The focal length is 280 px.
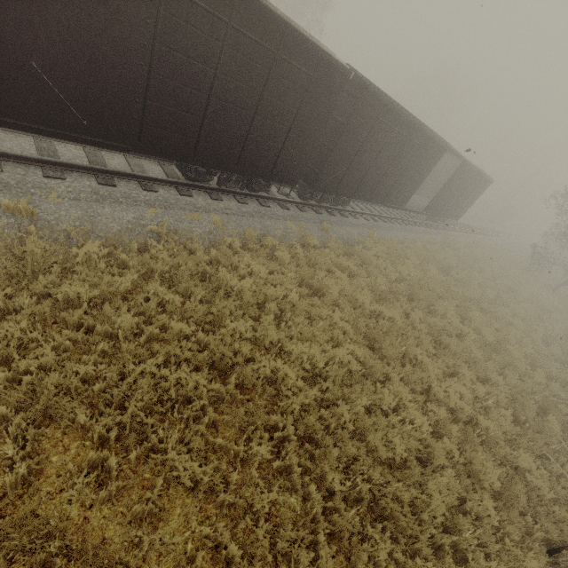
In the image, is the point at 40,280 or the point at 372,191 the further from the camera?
the point at 372,191

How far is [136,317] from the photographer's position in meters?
4.99

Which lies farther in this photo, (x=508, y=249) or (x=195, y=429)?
(x=508, y=249)

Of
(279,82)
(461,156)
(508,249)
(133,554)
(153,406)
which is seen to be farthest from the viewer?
(508,249)

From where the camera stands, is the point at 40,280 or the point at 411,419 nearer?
the point at 40,280

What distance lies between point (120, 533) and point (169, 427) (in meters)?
1.25

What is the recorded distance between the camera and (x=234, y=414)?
186 inches

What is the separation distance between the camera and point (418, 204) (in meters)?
19.7

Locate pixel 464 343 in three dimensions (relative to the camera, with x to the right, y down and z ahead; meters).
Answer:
(6.62, 2.20, 10.41)

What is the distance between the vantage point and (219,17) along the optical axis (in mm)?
5676

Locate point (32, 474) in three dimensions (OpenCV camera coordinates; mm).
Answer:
(-2949, 2231, 3328)

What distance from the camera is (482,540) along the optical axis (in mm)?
4785

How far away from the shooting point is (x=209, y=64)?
6.17 metres

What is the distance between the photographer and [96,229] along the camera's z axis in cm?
616

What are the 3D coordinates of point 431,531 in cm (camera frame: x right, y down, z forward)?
(239, 399, 459)

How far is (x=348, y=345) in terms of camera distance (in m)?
6.85

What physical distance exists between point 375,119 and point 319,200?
338 cm

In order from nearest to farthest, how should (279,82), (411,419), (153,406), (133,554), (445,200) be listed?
(133,554) → (153,406) → (411,419) → (279,82) → (445,200)

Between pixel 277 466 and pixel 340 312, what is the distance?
4423 mm

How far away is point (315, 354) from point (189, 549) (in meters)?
3.73

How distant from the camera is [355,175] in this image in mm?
11734

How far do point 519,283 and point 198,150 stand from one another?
24.9 metres
